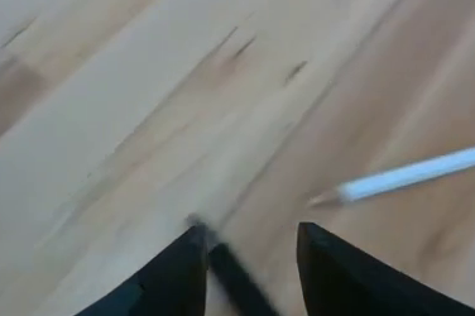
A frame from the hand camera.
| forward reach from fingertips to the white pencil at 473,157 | 2.2 inches |
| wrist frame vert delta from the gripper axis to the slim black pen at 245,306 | 1.4 inches down |
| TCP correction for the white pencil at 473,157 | 3.6 inches right, then 0.2 inches up |
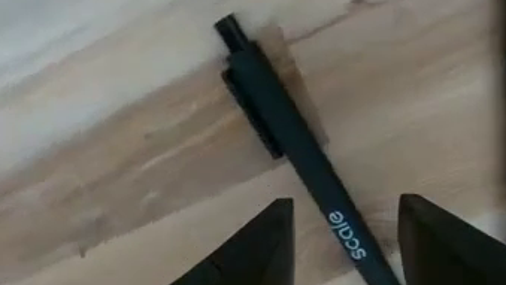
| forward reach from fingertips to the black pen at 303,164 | 1.4 inches |
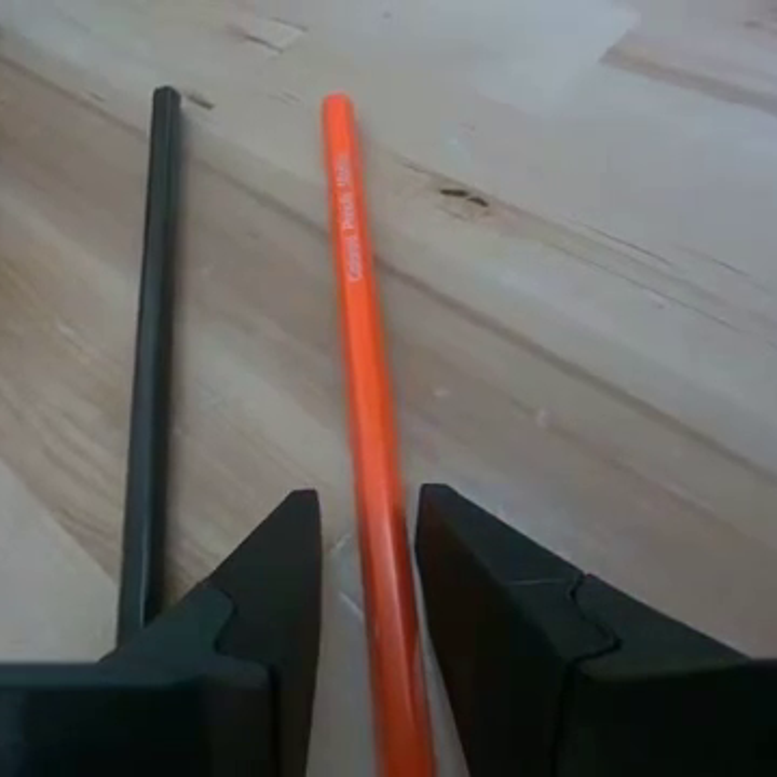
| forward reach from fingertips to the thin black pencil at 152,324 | 1.5 inches |
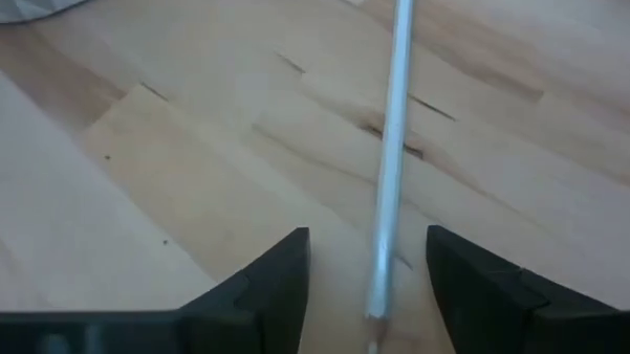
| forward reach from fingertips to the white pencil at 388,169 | 0.8 inches |
